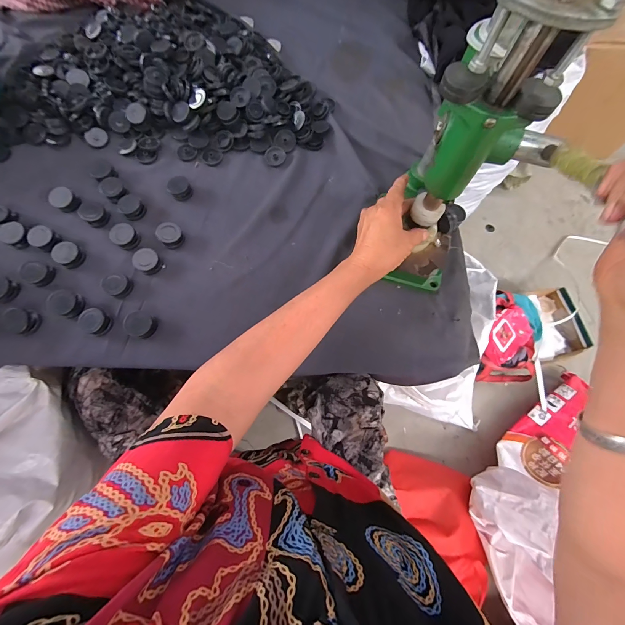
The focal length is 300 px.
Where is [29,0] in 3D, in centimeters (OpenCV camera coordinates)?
(-57.1, -63.0, 61.0)

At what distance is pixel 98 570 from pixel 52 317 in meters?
0.339

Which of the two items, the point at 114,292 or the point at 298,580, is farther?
the point at 114,292

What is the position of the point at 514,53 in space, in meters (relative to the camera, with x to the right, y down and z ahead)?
(0.150, -0.193, 0.225)

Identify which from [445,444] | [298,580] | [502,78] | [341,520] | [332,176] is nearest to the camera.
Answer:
[298,580]

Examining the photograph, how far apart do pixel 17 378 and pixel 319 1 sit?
0.904 metres

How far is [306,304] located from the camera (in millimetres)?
336

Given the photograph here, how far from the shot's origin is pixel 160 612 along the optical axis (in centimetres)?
16.4

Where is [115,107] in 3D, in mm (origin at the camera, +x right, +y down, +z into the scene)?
(-330, -344, 508)

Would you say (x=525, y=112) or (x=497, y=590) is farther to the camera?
(x=497, y=590)

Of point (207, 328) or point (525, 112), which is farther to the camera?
point (207, 328)

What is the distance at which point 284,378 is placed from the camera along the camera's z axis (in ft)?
1.084

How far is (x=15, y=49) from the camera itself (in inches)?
22.77

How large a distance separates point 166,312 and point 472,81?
0.415 meters

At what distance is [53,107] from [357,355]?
0.623m

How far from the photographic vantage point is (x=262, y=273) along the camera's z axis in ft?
1.431

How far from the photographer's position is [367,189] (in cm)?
49.8

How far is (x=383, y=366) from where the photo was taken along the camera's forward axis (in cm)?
41.8

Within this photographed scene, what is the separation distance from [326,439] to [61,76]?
743 mm

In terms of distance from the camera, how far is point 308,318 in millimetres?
329

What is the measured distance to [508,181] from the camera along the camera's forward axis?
1.093 meters

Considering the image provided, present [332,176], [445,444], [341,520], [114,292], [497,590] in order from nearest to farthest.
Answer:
[341,520] < [114,292] < [332,176] < [497,590] < [445,444]

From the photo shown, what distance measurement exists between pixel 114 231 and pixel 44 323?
0.149 m
